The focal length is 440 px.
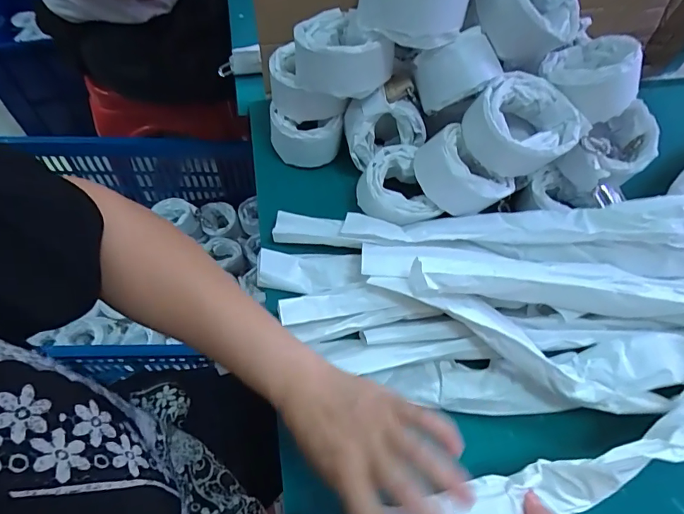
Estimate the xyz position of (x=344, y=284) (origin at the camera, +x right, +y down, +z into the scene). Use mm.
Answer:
(3, 27, 444)

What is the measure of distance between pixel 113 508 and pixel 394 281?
272mm

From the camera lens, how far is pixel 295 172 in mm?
623

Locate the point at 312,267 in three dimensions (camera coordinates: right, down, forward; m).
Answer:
(-0.031, 0.011, 0.460)

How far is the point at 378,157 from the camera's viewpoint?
474mm

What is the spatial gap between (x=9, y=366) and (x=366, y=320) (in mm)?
276

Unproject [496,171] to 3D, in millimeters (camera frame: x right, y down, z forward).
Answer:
(161, -90, 465)

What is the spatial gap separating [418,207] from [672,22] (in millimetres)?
515

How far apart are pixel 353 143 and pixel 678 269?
35.8 centimetres

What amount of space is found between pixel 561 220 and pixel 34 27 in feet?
6.294

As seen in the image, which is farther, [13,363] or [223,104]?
[223,104]

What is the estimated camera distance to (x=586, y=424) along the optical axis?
405mm

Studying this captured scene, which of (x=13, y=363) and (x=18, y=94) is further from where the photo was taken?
(x=18, y=94)

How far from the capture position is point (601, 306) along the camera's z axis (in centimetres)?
41.1

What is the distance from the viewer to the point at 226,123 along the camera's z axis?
40.19 inches

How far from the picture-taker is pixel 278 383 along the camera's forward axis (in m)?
0.323

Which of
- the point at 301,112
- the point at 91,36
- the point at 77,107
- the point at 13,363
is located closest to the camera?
the point at 13,363

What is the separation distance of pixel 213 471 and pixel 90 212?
0.936 ft

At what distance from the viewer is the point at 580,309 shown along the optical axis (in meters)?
0.417

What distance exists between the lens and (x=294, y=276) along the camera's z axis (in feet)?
1.499

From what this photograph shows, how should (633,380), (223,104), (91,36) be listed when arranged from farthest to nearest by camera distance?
(223,104) → (91,36) → (633,380)

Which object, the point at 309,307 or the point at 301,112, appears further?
the point at 301,112

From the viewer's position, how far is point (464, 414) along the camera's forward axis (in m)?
0.400
